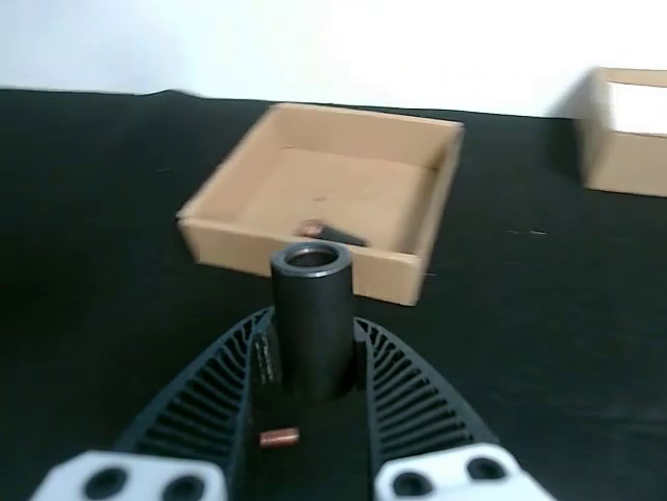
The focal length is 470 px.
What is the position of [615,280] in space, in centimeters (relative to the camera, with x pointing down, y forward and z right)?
(1.9, 30.4, 17.4)

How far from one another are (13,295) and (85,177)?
0.132 meters

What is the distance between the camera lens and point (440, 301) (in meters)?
0.298

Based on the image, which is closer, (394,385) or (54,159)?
(394,385)

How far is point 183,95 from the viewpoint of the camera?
50.8 cm

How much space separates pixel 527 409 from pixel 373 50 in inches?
13.33

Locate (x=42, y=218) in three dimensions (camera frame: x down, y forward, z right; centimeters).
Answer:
(-2.6, 37.7, -24.2)

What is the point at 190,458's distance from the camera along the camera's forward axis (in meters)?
0.080

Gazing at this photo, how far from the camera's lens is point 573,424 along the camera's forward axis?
0.239m

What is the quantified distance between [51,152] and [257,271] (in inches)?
10.63

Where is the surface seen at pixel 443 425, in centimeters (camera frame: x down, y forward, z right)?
(3.3, 8.9, 1.8)

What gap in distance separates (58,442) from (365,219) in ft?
0.765

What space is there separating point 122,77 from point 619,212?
496 millimetres

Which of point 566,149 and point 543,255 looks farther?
point 566,149

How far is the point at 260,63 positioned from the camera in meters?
0.468

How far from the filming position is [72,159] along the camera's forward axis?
43.4 cm

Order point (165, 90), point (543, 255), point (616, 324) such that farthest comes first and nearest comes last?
point (165, 90), point (543, 255), point (616, 324)

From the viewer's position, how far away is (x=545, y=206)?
0.358m

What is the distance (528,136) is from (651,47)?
0.119m

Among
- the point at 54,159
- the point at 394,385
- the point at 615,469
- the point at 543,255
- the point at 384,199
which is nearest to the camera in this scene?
the point at 394,385

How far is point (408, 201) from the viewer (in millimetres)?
367

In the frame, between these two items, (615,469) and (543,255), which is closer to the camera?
(615,469)

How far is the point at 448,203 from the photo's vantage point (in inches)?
14.36
